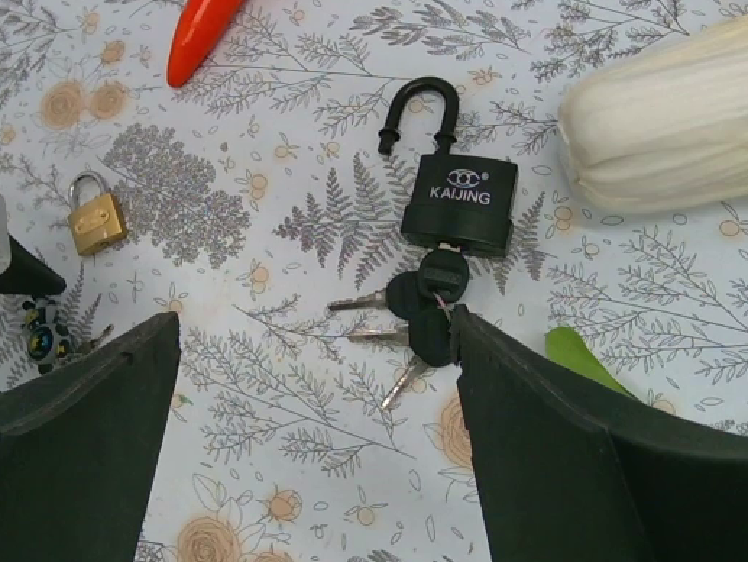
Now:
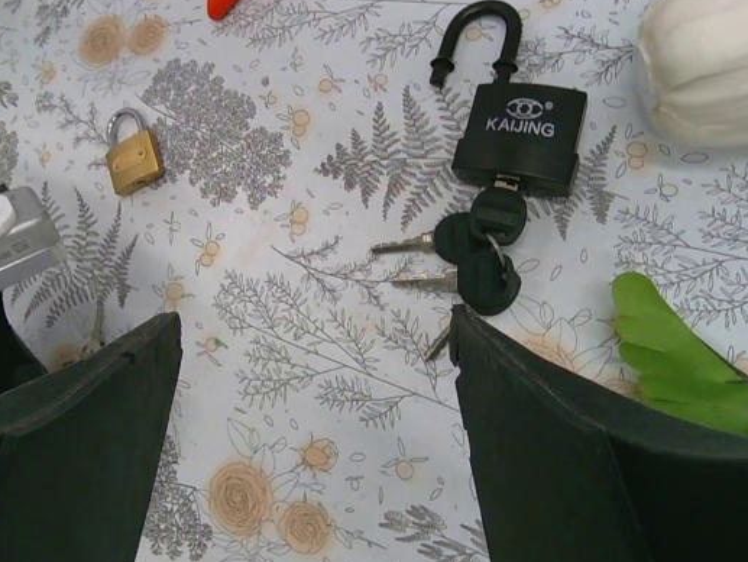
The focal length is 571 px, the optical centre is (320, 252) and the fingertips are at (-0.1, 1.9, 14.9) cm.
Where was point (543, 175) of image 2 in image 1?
[482, 240]
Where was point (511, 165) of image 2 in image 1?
[453, 231]
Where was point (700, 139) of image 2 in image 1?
[616, 208]
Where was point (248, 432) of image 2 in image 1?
[215, 486]
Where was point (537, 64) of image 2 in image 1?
[473, 135]
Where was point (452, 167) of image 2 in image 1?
[400, 230]
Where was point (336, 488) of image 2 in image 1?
[301, 537]
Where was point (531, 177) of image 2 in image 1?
[472, 241]
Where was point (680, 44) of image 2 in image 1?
[593, 129]
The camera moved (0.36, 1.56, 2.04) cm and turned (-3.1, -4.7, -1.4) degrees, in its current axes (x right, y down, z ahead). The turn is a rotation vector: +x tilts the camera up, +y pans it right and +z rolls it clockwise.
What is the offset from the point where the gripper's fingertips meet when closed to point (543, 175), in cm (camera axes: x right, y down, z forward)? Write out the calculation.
In image 1: (482, 240)
Lens distortion: small
With the camera's turn undone = (482, 240) rotated by (3.1, 4.7, 1.4) degrees = (535, 213)
Disparity in y = 213 - 175 = 38 px
Pixels from centre = 213 - 252 = -39 px
Depth = (focal length · move down - pixels from centre · move ahead) / disparity = (571 · 1.56 - (-39) · 2.04) / 38 = (890.76 - (-79.56)) / 38 = 970.32 / 38 = 25.5 cm
Right of the camera = (x - centre x) · depth / focal length = (543 - 320) · 25.5 / 571 = 10.0 cm
Down from the camera = (y - centre y) · depth / focal length = (175 - 252) · 25.5 / 571 = -3.4 cm
Offset = (right, down, depth) - fingertips = (10.0, -3.4, 25.5) - (-0.1, 1.9, 14.9) = (10.1, -5.3, 10.6) cm
If I closed now, would that point be between the fingertips? no
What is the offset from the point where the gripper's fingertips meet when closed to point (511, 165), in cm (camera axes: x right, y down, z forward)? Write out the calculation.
In image 1: (453, 231)
Lens distortion: small
With the camera's turn undone = (453, 231) rotated by (3.1, 4.7, 1.4) degrees = (505, 203)
Disparity in y = 203 - 165 = 38 px
Pixels from centre = 203 - 252 = -49 px
Depth = (focal length · move down - pixels from centre · move ahead) / disparity = (571 · 1.56 - (-49) · 2.04) / 38 = (890.76 - (-99.96)) / 38 = 990.72 / 38 = 26.1 cm
Right of the camera = (x - centre x) · depth / focal length = (511 - 320) · 26.1 / 571 = 8.7 cm
Down from the camera = (y - centre y) · depth / focal length = (165 - 252) · 26.1 / 571 = -4.0 cm
Offset = (right, down, depth) - fingertips = (8.7, -4.0, 26.1) - (-0.1, 1.9, 14.9) = (8.8, -5.9, 11.2) cm
If I closed now, would that point be between the fingertips? no
